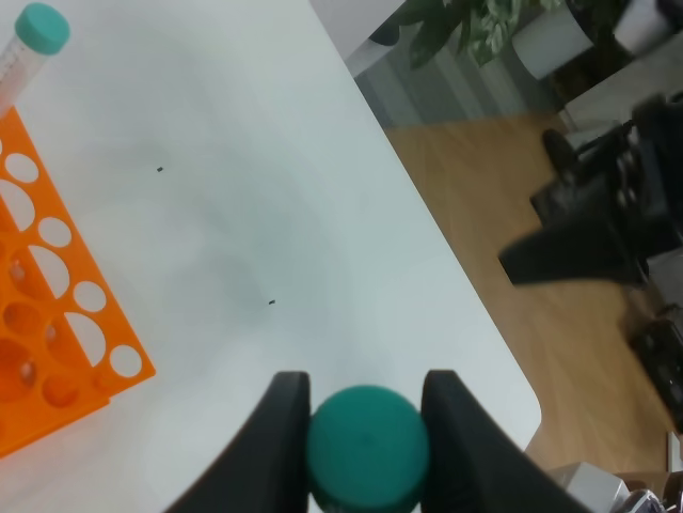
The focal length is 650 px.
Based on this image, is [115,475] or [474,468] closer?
[474,468]

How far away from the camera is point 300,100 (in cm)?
64.6

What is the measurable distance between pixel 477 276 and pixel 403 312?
6.244 feet

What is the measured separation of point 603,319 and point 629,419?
55.5cm

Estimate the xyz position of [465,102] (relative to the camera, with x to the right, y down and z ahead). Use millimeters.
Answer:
(600, -802, 3292)

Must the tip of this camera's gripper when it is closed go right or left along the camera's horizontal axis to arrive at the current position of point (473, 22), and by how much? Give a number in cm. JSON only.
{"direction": "right", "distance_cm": 28.2}

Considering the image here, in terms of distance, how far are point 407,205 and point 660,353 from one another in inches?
117.04

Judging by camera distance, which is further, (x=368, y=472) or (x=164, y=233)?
(x=164, y=233)

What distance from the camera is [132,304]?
39.5cm

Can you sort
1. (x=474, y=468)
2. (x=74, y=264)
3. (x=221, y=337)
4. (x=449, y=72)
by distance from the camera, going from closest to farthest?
(x=474, y=468), (x=74, y=264), (x=221, y=337), (x=449, y=72)

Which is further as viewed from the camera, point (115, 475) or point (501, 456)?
point (115, 475)

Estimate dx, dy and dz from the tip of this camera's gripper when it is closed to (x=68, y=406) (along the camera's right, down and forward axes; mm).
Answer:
(-130, 36, 174)

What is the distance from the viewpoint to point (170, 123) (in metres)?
0.492

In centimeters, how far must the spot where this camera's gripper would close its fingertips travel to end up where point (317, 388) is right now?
36.4

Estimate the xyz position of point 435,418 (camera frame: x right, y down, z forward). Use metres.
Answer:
(0.014, 0.025, 0.105)

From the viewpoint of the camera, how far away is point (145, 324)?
0.396 m

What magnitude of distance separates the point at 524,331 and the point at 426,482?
2534mm

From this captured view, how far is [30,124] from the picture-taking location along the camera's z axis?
0.399 meters

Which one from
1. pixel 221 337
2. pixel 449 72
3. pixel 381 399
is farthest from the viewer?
pixel 449 72

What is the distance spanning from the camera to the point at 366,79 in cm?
255.0

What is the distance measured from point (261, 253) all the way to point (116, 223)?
4.76 inches

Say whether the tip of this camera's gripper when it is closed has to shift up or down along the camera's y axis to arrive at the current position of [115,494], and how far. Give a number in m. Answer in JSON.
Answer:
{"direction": "down", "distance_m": 0.090}

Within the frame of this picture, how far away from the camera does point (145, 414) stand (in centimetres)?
36.9

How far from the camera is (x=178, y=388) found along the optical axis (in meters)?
0.393

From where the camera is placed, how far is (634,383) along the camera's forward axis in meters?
3.164

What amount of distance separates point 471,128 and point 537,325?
1.047 meters

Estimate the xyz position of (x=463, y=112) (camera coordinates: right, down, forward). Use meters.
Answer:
(0.571, -0.725, 3.190)
